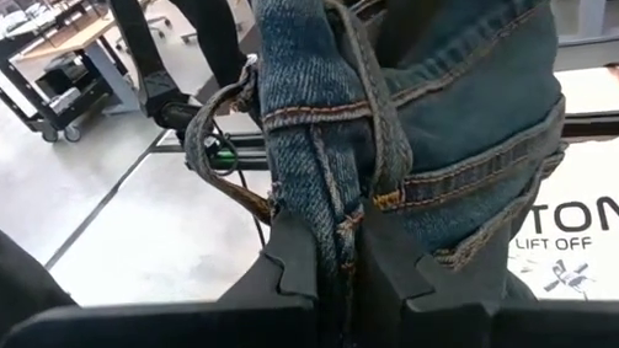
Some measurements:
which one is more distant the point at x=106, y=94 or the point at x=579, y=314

The point at x=106, y=94

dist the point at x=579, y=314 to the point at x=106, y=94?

349.7 centimetres

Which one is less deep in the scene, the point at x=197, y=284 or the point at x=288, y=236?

The point at x=288, y=236

